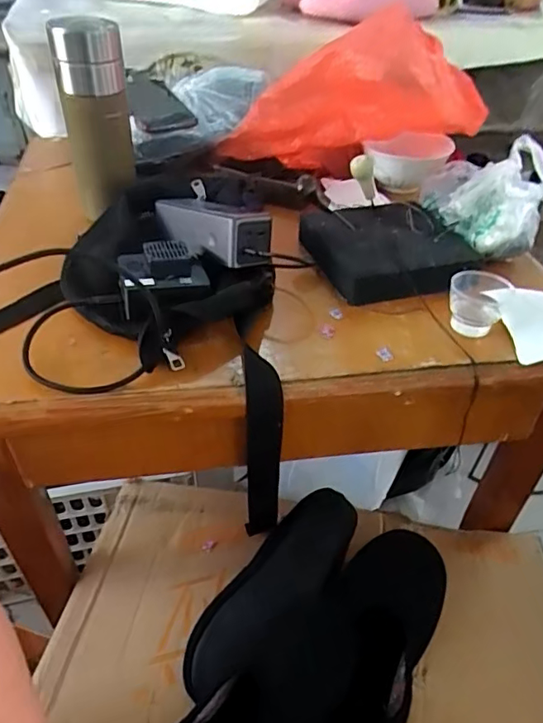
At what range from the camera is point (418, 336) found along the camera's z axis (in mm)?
503

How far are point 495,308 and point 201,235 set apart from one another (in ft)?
0.94

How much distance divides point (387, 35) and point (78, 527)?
0.75 metres

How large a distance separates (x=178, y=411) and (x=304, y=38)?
0.74 metres

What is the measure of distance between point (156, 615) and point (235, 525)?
13.8 cm

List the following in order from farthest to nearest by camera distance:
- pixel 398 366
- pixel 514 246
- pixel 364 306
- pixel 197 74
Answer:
pixel 197 74 → pixel 514 246 → pixel 364 306 → pixel 398 366

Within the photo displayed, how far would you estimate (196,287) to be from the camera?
0.49m

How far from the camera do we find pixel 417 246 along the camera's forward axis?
56.8 cm

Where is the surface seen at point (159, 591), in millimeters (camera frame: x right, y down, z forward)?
(-126, 260, 586)

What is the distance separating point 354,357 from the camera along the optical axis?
47.7 cm

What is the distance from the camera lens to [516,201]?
0.56 metres

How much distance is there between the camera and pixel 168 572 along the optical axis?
1.977ft

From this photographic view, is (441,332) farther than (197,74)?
No

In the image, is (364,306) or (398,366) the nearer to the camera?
(398,366)

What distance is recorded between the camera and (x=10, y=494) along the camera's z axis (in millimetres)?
501

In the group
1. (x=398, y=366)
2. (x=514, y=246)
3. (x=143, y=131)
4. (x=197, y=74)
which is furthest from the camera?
(x=197, y=74)

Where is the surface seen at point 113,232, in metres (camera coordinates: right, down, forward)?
(-0.163, -0.132, 0.566)

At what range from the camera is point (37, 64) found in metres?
0.79

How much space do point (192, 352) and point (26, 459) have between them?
17.2cm

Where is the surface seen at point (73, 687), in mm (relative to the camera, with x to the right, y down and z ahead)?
(-196, 322, 505)

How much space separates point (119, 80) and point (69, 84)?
5.2 cm

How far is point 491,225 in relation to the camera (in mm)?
580

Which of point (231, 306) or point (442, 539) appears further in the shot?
point (442, 539)
